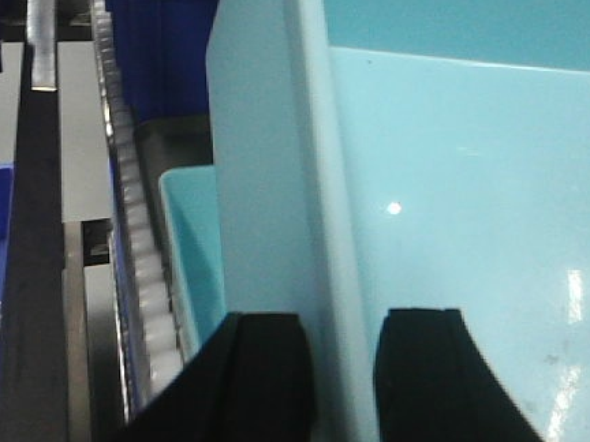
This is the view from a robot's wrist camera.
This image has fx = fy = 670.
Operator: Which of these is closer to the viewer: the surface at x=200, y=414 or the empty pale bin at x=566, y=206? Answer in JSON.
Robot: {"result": "surface at x=200, y=414"}
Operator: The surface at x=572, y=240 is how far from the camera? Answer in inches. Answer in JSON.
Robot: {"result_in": 9.3}
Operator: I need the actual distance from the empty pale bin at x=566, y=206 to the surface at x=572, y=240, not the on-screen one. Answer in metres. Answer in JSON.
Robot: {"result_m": 0.012}
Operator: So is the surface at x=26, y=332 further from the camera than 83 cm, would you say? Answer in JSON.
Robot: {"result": false}
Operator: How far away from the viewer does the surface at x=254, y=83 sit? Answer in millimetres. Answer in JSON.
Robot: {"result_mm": 150}
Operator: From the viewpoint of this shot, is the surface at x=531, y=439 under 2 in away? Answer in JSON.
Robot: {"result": false}
